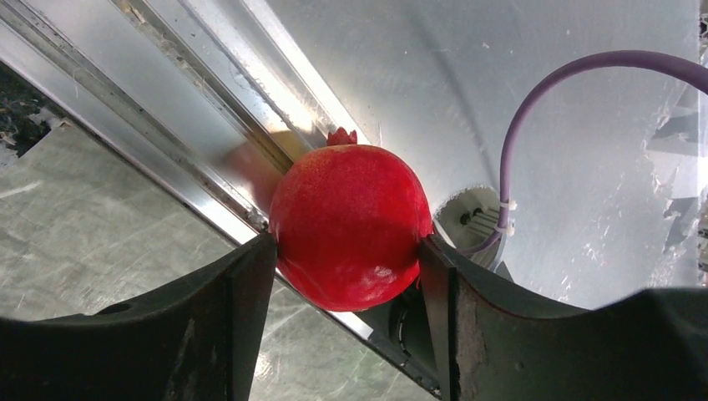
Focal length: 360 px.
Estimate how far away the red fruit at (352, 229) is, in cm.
14.8
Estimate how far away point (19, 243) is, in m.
0.135
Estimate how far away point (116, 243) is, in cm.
15.3
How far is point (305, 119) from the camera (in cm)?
18.2
